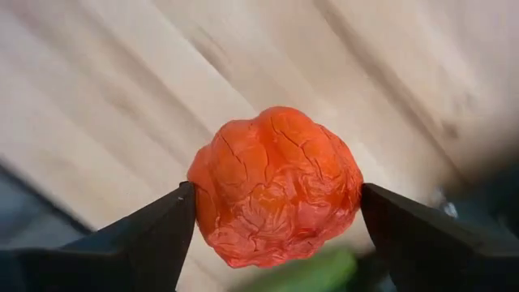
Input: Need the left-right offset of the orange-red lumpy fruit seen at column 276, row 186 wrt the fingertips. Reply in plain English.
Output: To line the gripper up with the orange-red lumpy fruit seen at column 276, row 186, it needs to move 0.4 cm to the left.
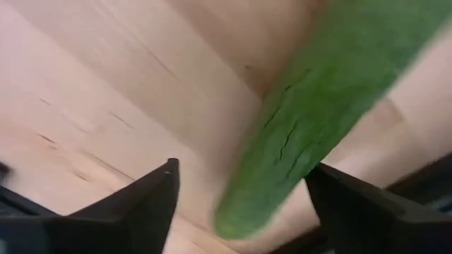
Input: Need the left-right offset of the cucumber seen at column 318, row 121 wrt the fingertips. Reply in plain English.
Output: To line the gripper up with the cucumber seen at column 318, row 121, it needs to move 2.6 cm to the right.
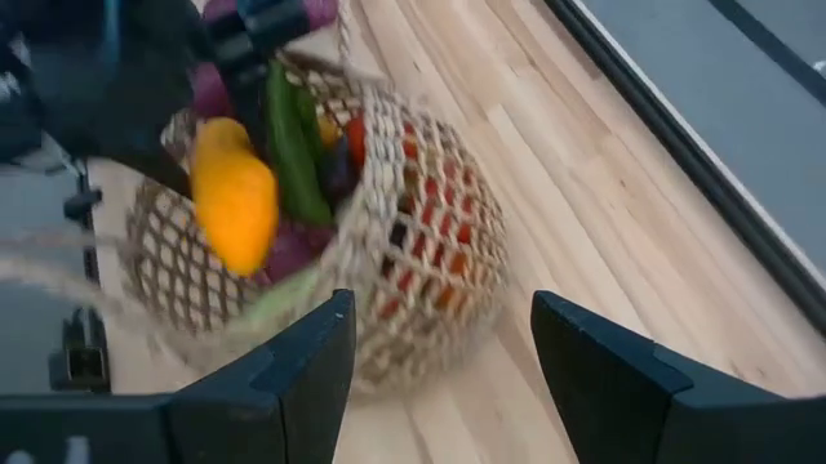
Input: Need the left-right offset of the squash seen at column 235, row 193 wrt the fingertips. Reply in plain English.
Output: To line the gripper up with the squash seen at column 235, row 193, it needs to move 12.5 cm to the left.
